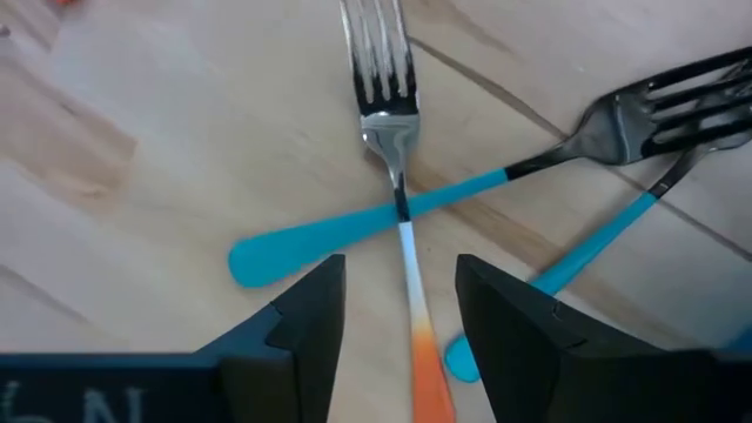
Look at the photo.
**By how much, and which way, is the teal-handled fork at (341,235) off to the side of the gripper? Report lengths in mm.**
Roughly 23 mm left for the teal-handled fork at (341,235).

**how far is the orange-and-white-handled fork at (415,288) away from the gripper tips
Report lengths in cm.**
About 4 cm.

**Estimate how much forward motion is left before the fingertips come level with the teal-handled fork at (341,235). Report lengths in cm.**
Roughly 4 cm ahead of the tips.

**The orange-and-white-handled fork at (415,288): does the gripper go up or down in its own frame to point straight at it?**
In the gripper's own frame, the vertical direction toward the orange-and-white-handled fork at (415,288) is down.

